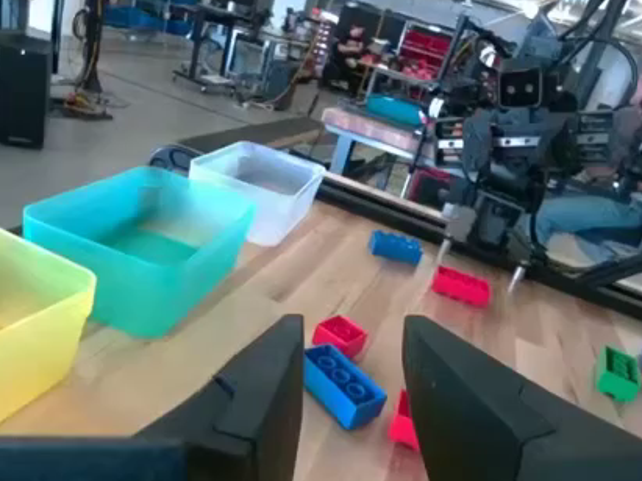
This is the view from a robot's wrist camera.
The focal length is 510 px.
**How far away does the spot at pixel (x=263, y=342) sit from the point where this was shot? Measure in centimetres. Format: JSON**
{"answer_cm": 8.8}

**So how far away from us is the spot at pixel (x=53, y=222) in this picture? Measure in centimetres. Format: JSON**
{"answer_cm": 38.3}

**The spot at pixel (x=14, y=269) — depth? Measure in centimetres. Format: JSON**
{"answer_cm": 31.7}

